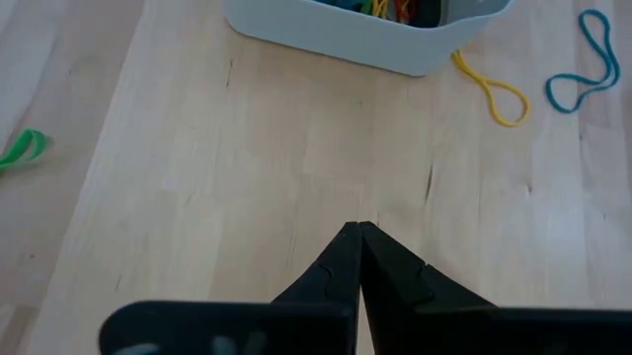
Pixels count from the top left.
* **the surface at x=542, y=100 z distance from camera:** 27.9 cm
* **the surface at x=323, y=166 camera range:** 23.3 cm
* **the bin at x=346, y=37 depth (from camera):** 22.5 cm
